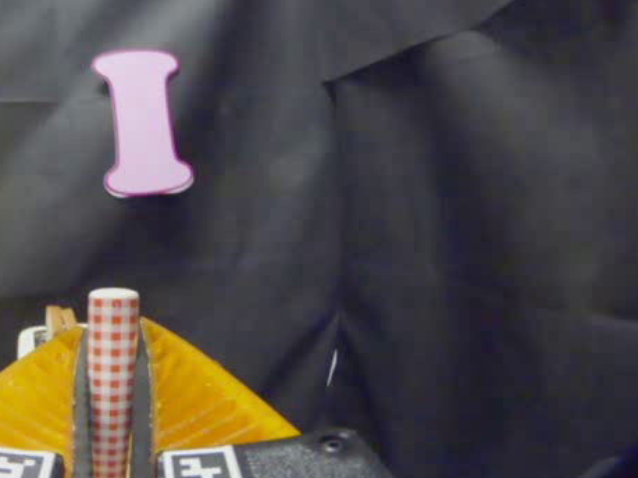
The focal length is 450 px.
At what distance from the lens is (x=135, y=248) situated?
29.81 inches

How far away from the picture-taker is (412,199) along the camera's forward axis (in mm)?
810

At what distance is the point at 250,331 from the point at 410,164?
481 mm

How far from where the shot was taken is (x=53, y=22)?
2.036 ft

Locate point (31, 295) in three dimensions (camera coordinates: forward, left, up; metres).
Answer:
(0.649, 0.472, -0.131)

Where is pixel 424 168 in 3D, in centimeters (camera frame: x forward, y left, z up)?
(77.0, -19.3, 12.6)

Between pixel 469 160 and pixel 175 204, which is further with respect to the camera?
pixel 175 204

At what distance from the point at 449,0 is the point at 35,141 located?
763mm

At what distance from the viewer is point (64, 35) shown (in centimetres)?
63.7

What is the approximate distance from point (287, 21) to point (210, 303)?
0.698 metres

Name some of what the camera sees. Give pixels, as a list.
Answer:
- red-and-white checked handle (111,400)
- orange ribbed plate (209,400)

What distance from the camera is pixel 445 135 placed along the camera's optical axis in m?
0.711

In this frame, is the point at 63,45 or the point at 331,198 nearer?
the point at 63,45

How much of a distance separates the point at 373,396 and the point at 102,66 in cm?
95.6

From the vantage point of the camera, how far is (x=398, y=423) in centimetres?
85.6

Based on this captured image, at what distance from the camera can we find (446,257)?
755 mm

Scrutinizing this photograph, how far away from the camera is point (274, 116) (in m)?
0.888

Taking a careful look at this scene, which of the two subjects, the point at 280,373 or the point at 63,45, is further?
the point at 280,373
